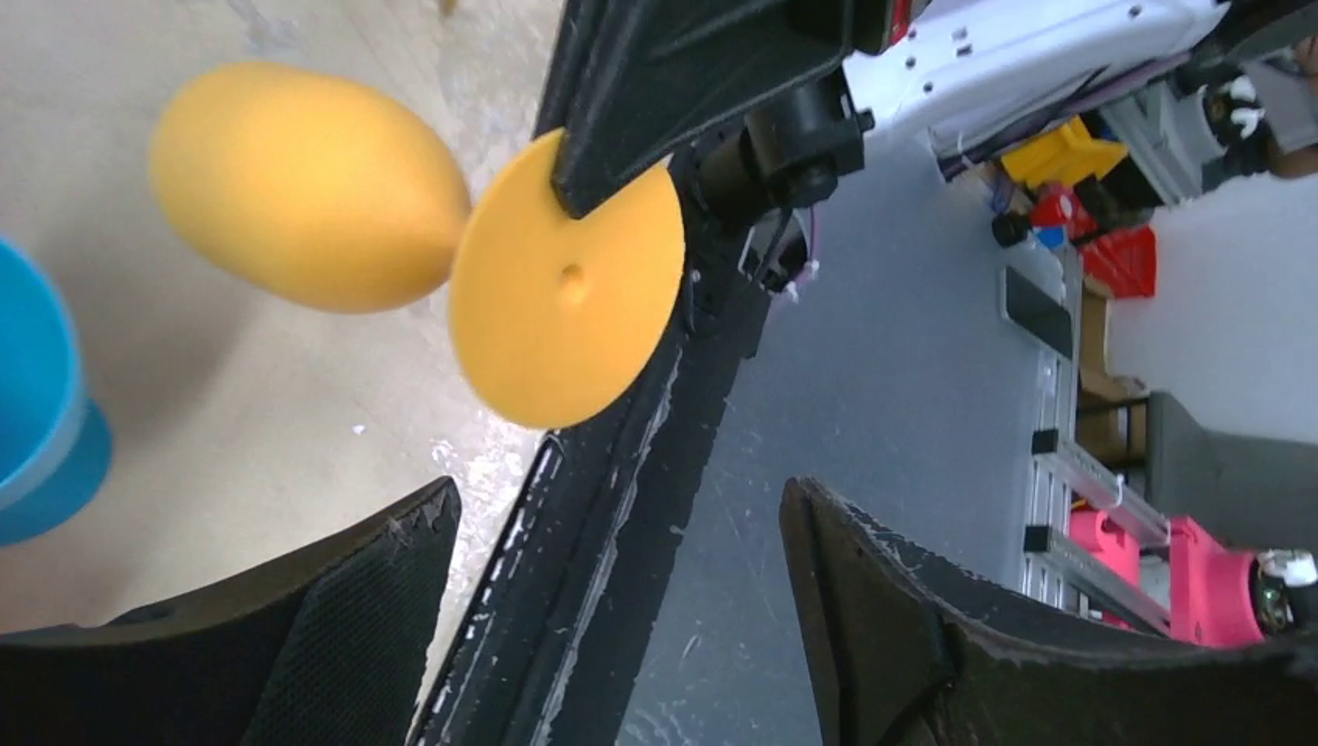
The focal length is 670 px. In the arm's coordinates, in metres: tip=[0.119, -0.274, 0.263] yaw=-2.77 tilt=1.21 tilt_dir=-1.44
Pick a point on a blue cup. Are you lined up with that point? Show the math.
Blue cup: pixel (56, 426)
Going straight down, the gripper lands at: (391, 546)
Offset right in the image: about -0.115 m
Offset up in the image: about 0.017 m
Image right, in the arm's axes = (cos(yaw), sin(yaw)) = (cos(-2.77), sin(-2.77)) = (-0.932, -0.363)
Image up, in the arm's axes = (-sin(yaw), cos(yaw)) = (0.363, -0.932)
Move = offset right * image right + offset up * image up = -0.115 * (-0.932, -0.363) + 0.017 * (0.363, -0.932) = (0.113, 0.026) m
New position = tip + move = (0.119, -0.274) + (0.113, 0.026) = (0.232, -0.248) m
Length of the move = sqrt(0.113^2 + 0.026^2) = 0.116 m
Lined up (within 0.02 m)? 0.116 >= 0.02, so no
